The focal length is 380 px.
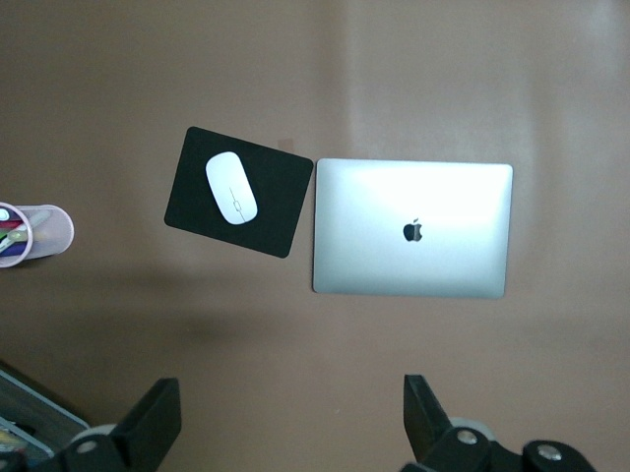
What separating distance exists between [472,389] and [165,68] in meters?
0.709

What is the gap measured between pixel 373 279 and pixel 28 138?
595mm

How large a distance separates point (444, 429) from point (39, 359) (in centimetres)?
73.7

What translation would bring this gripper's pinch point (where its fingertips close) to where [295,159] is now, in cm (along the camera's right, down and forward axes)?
(-2.4, -18.8, 43.2)

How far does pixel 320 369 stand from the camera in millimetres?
623

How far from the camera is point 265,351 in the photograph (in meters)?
0.622

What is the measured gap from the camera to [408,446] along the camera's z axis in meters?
0.629

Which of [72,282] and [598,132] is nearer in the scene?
[598,132]

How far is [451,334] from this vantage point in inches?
24.13

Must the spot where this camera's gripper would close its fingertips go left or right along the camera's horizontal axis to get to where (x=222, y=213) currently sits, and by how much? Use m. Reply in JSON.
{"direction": "left", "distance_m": 0.136}

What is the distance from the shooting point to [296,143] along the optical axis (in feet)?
1.952

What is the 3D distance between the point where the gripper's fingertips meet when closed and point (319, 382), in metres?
0.491

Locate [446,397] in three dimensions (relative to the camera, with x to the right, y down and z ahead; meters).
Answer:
(0.210, 0.258, 0.621)

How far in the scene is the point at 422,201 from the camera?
1.942ft

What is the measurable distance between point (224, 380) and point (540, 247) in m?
0.552

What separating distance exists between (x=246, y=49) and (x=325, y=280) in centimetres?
37.9

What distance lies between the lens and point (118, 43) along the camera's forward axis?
58.9cm

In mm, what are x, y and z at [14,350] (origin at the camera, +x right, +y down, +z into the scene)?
(-508, 185, 632)

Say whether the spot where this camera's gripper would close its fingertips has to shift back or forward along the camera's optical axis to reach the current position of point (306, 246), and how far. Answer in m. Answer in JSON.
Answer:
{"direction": "forward", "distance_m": 0.443}

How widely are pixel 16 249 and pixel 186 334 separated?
26.9 centimetres

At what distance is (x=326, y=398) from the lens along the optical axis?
626 mm

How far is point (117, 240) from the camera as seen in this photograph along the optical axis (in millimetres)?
614

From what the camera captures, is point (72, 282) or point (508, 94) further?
point (72, 282)

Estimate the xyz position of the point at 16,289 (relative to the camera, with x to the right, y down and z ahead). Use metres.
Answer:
(-0.498, 0.082, 0.624)
